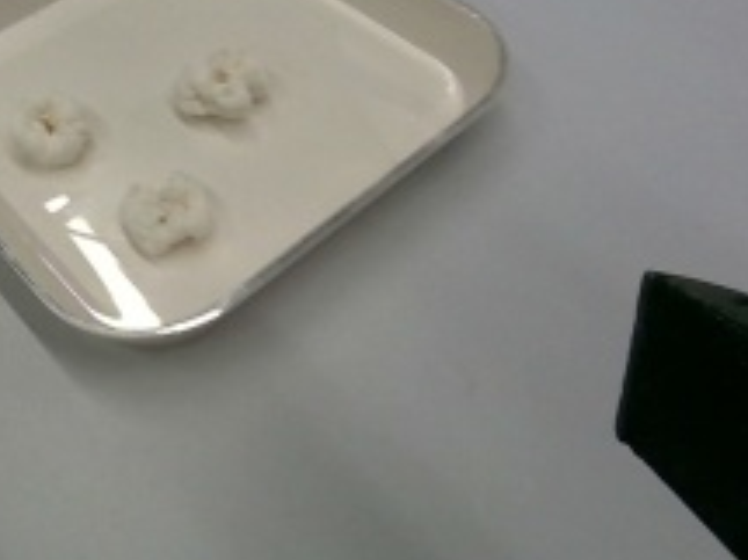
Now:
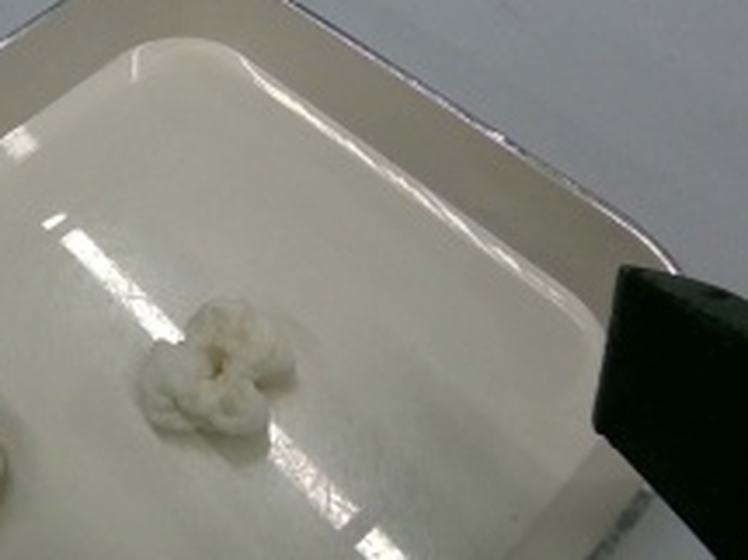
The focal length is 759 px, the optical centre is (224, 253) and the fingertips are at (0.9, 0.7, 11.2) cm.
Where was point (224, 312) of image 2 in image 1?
[228, 52]
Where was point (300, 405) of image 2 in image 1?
[271, 110]
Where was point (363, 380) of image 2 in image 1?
[309, 99]
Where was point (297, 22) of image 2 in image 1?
out of view
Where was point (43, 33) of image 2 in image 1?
out of view
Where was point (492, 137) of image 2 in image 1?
out of view
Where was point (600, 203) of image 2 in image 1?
[454, 1]
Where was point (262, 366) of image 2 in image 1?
[250, 78]
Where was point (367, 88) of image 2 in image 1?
out of view
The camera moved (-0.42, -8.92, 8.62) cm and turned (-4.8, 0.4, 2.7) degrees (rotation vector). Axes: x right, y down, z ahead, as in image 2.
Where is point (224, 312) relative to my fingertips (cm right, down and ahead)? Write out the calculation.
In image 1: (228, 52)
Lens distortion: small
Corrected for the turn = (228, 52) rotated by (4.8, -0.4, -2.7) degrees = (211, -18)
Parallax in y = -18 - 312 = -330 px
Pixels from centre = -18 - 253 = -271 px
Depth = (focal length * move down - pixels from centre * move ahead) / parallax = (759 * (-8.92) - (-271) * 8.62) / (-330) = (-6770.28 - (-2336.02)) / (-330) = -4434.26 / (-330) = 13.4 cm
Right of the camera = (x - centre x) * depth / focal length = (224 - 224) * 13.4 / 759 = 0.0 cm
Down from the camera = (y - centre y) * depth / focal length = (312 - 253) * 13.4 / 759 = 1.0 cm
From the fingertips = (right, down, depth) - fingertips = (0.0, 1.0, 13.4) - (0.9, 0.7, 11.2) = (-0.9, 0.3, 2.2) cm
Between the fingers? no
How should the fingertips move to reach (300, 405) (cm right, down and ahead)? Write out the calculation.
In image 1: (271, 110)
Lens distortion: small
Corrected for the turn = (271, 110) rotated by (4.8, -0.4, -2.7) degrees = (258, 41)
Parallax in y = 41 - 405 = -364 px
Pixels from centre = 41 - 253 = -212 px
Depth = (focal length * move down - pixels from centre * move ahead) / parallax = (759 * (-8.92) - (-212) * 8.62) / (-364) = (-6770.28 - (-1827.44)) / (-364) = -4942.84 / (-364) = 13.6 cm
Right of the camera = (x - centre x) * depth / focal length = (300 - 224) * 13.6 / 759 = 1.4 cm
Down from the camera = (y - centre y) * depth / focal length = (405 - 253) * 13.6 / 759 = 2.7 cm
From the fingertips = (right, down, depth) - fingertips = (1.4, 2.7, 13.6) - (0.9, 0.7, 11.2) = (0.5, 2.0, 2.4) cm
Between the fingers? no
